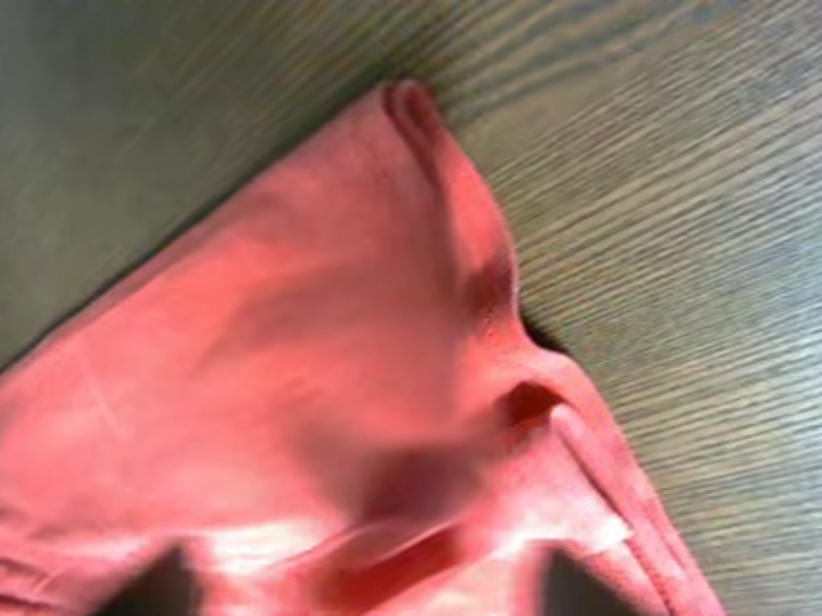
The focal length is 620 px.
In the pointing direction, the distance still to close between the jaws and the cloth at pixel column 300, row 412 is 4.4 inches.
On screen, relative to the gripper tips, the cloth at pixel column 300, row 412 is higher.
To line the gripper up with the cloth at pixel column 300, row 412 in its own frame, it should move 0.9 inches to the left and 1.6 inches down.
